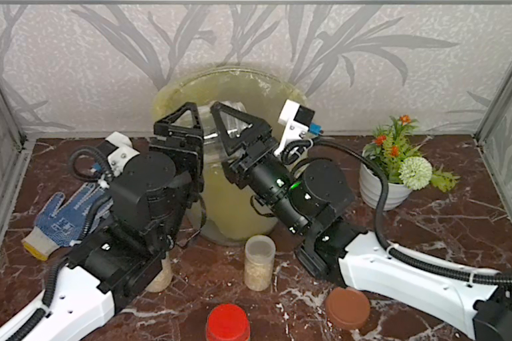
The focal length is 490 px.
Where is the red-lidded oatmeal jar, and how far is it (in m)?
(227, 328), 0.780 m
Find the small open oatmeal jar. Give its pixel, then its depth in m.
(259, 259), 0.916 m
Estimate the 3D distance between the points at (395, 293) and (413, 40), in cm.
69.6
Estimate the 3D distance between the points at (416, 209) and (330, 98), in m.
0.331
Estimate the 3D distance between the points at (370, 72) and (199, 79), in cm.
43.3
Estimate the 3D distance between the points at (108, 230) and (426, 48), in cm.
85.2
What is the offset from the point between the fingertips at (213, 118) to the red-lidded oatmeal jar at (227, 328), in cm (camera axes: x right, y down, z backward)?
2.1, 32.7, -6.7
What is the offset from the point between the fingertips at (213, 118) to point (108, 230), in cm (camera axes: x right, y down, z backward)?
-11.9, 15.0, 13.5
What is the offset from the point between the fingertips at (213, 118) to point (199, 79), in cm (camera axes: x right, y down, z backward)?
-3.4, -10.5, -23.5
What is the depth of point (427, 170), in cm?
95.8
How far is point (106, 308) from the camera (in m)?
0.514
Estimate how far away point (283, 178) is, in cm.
66.7
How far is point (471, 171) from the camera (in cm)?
116.5
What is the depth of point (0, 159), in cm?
121.8
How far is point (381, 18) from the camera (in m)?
1.033
